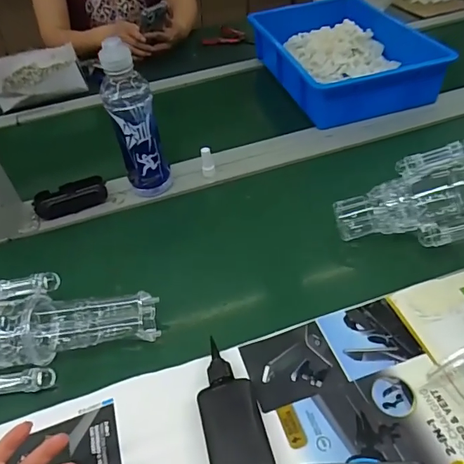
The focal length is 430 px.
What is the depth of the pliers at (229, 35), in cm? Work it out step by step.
Opposite edges: (201, 42), (249, 40)
Physical span across the line of sight ≈ 13.0 cm
Span in the image = √((249 - 201)² + (42 - 40)²) = 48 px
Distance = focal length × physical span / span in the image = 430 × 13.0 / 48 = 116.5 cm
